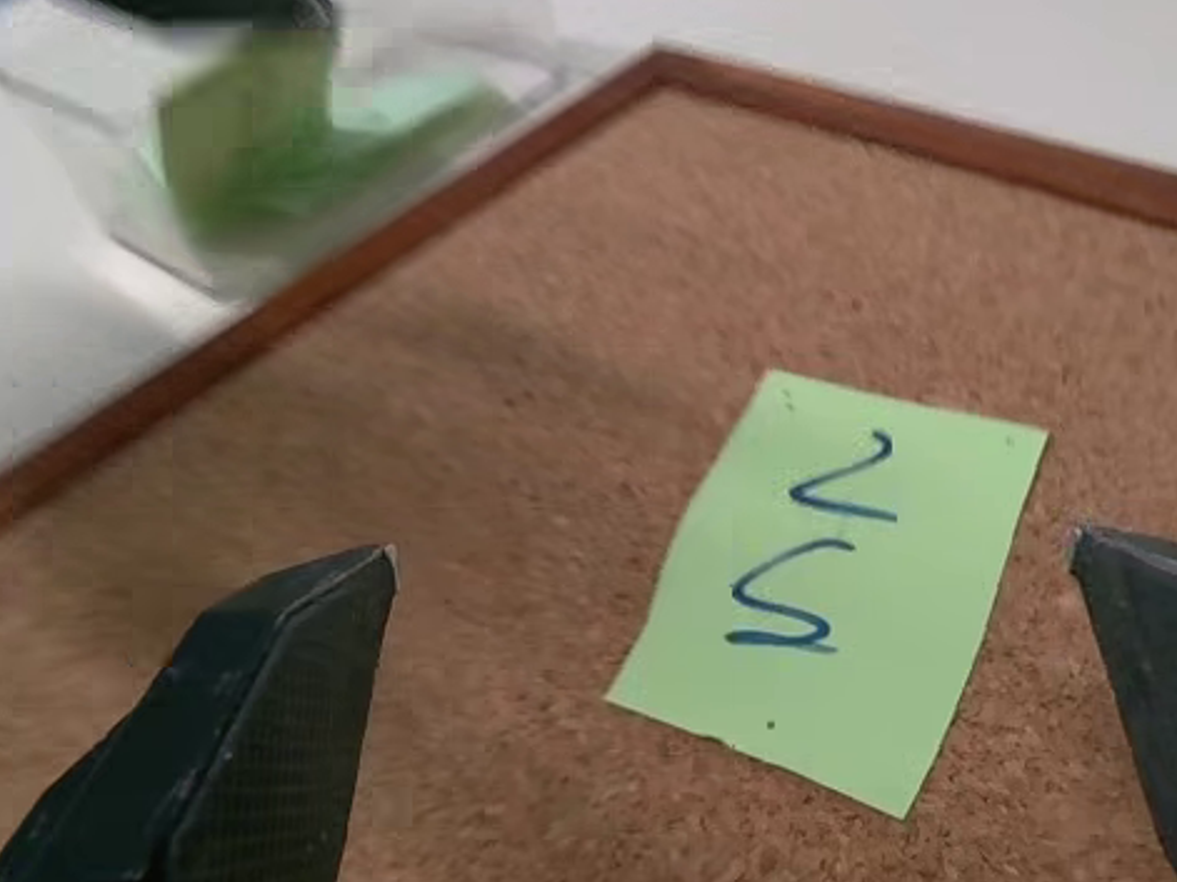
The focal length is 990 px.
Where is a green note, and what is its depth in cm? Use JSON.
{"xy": [833, 568], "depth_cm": 16.0}
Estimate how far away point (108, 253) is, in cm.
30.3
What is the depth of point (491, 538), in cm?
17.9
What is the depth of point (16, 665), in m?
0.179
